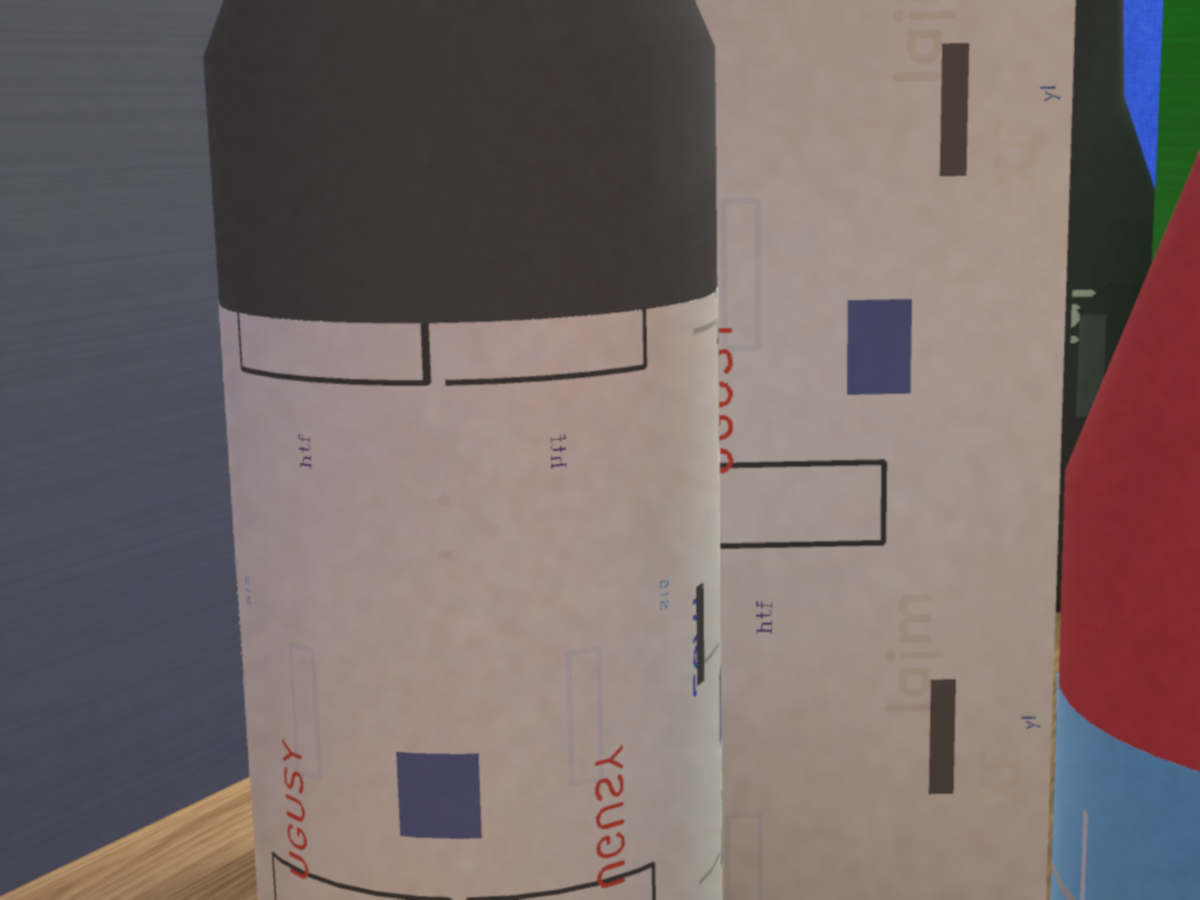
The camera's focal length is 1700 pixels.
**Distance, the point at (989, 144) to the point at (166, 545) in inches? Roughly is fine.**
19 inches.

**camera to the point at (115, 896) distance pls
Use inches. Roughly is fine.**
16 inches.

**Give me the depth of the point at (941, 241). Use inches. Roughly is fine.**
14 inches.

**The point at (166, 545) and the point at (760, 63): which one is nearer to the camera?**
The point at (760, 63).

**Compute the depth of the point at (775, 571) in camera coordinates. Use inches. Roughly is fine.**
14 inches.

